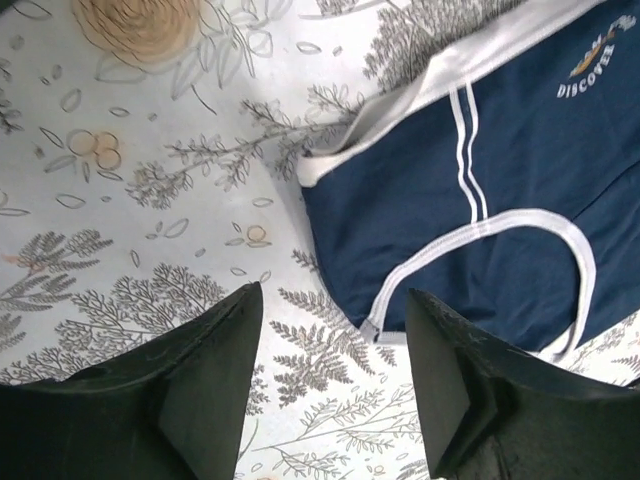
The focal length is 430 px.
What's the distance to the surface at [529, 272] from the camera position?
22.9 cm

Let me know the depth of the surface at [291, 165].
17.8 cm

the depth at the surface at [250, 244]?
18.7 cm

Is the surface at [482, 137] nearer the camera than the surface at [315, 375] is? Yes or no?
yes

